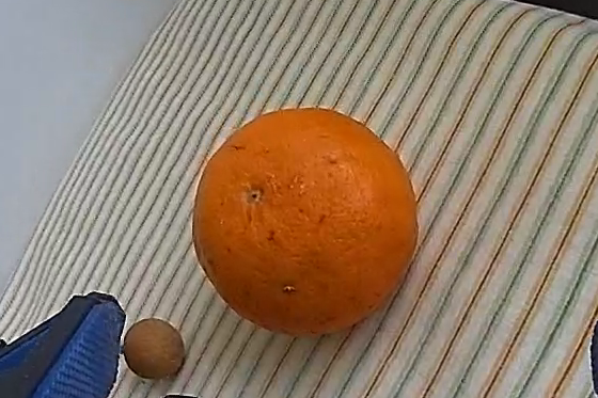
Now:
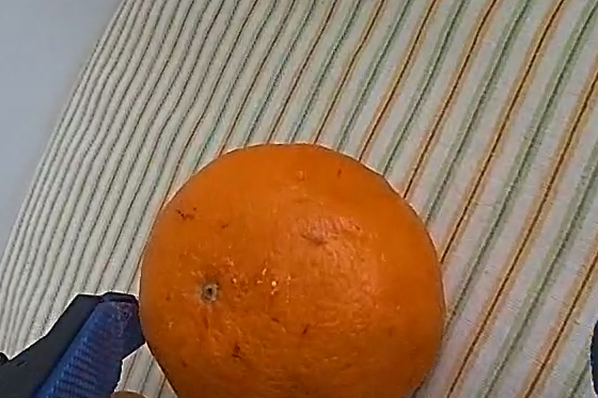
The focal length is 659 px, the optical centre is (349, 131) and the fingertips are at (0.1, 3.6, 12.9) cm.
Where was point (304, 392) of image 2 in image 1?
[317, 267]
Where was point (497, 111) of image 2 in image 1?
[460, 104]
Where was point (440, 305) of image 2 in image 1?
[414, 221]
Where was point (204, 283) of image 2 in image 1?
[250, 190]
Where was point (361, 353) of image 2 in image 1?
[358, 240]
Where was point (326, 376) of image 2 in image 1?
[333, 255]
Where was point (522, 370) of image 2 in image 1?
[472, 278]
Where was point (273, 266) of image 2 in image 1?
[302, 176]
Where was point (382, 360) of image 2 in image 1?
[372, 248]
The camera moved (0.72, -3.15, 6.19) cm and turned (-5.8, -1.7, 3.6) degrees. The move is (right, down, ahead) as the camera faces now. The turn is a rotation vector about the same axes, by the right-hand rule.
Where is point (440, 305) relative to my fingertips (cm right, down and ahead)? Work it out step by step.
Same point in image 1: (414, 221)
Lens distortion: small
Corrected for the turn = (414, 221) rotated by (5.8, 1.7, -3.6) degrees = (437, 149)
Disparity in y = 149 − 305 = -156 px
Pixels from centre = 149 − 131 = 18 px
Depth = (focal length × move down − pixels from centre × move ahead) / disparity = (659 × (-3.15) − 18 × 6.19) / (-156) = (-2075.85 − 111.42) / (-156) = -2187.27 / (-156) = 14.0 cm
Right of the camera = (x − centre x) × depth / focal length = (440 − 349) × 14.0 / 659 = 1.9 cm
Down from the camera = (y − centre y) × depth / focal length = (305 − 131) × 14.0 / 659 = 3.7 cm
From the fingertips = (right, down, depth) − fingertips = (1.9, 3.7, 14.0) − (0.1, 3.6, 12.9) = (1.8, 0.1, 1.1) cm
Between the fingers? maybe
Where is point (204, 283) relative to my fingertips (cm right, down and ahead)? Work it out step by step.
Same point in image 1: (250, 190)
Lens distortion: small
Corrected for the turn = (250, 190) rotated by (5.8, 1.7, -3.6) degrees = (272, 129)
Disparity in y = 129 − 283 = -154 px
Pixels from centre = 129 − 131 = -2 px
Depth = (focal length × move down − pixels from centre × move ahead) / disparity = (659 × (-3.15) − (-2) × 6.19) / (-154) = (-2075.85 − (-12.38)) / (-154) = -2063.47 / (-154) = 13.4 cm
Right of the camera ≈ -3.1 cm
Down from the camera ≈ 3.2 cm
From the fingertips = (right, down, depth) − fingertips = (-3.1, 3.2, 13.4) − (0.1, 3.6, 12.9) = (-3.2, -0.4, 0.5) cm
Between the fingers? maybe
